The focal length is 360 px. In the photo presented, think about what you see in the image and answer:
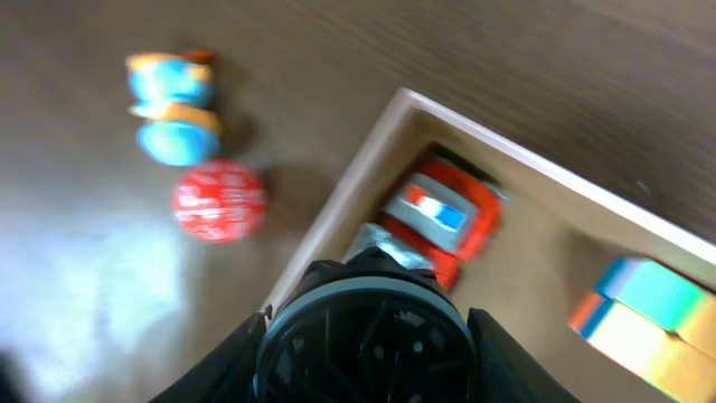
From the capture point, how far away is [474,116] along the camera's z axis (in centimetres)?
26.2

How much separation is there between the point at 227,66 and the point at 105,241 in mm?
218

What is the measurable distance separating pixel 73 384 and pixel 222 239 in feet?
0.837

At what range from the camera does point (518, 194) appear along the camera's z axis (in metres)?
0.238

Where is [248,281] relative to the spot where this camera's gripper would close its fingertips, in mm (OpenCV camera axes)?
(-89, 34, 212)

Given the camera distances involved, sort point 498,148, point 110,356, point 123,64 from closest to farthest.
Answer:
point 498,148, point 110,356, point 123,64

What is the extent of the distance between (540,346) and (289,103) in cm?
26.4

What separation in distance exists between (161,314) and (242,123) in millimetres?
191

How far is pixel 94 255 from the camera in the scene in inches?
14.71

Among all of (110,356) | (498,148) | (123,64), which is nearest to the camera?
(498,148)

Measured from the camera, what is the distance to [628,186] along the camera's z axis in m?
0.224

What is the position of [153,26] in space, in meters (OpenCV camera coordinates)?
(-0.218, -0.189, 0.391)

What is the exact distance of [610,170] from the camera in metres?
0.228

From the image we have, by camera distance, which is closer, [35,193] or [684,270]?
[684,270]

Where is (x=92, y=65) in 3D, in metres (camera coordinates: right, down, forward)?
(-0.305, -0.156, 0.417)

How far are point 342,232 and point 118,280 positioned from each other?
281mm

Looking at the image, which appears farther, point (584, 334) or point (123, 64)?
point (123, 64)

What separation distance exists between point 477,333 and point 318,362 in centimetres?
3.7

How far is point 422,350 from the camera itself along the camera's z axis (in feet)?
0.265

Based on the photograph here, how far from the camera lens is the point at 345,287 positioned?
82 millimetres

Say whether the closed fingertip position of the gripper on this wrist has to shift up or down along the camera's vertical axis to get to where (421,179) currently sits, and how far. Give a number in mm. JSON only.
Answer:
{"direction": "up", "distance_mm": 46}

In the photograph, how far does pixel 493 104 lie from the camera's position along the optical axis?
0.258 metres

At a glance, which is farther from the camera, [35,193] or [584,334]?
[35,193]

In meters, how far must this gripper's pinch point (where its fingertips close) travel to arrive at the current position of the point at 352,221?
0.115

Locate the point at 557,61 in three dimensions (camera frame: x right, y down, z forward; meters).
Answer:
(0.140, -0.096, 0.248)

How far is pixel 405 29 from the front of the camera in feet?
0.950

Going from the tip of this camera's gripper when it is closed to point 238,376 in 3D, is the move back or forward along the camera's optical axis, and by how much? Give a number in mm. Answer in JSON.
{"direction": "back", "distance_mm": 20}
